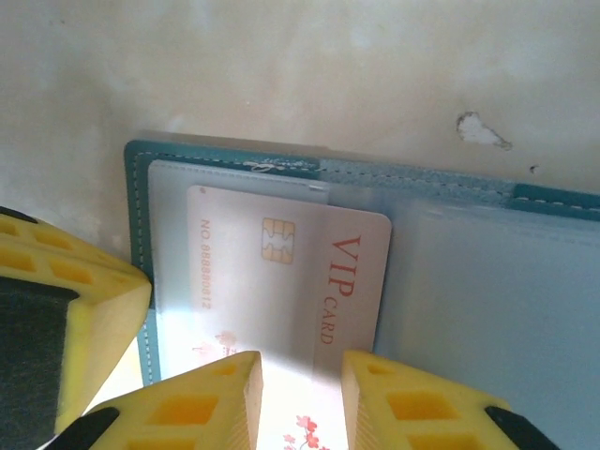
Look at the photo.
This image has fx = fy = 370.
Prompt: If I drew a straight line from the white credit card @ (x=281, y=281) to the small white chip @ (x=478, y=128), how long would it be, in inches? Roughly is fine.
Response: 2

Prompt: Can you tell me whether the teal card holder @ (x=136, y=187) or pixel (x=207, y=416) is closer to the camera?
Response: pixel (x=207, y=416)

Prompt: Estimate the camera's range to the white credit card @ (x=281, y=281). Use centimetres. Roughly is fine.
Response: 10

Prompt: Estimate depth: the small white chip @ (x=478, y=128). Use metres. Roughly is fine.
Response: 0.08

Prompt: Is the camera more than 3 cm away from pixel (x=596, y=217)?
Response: Yes

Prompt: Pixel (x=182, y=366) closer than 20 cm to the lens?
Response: Yes

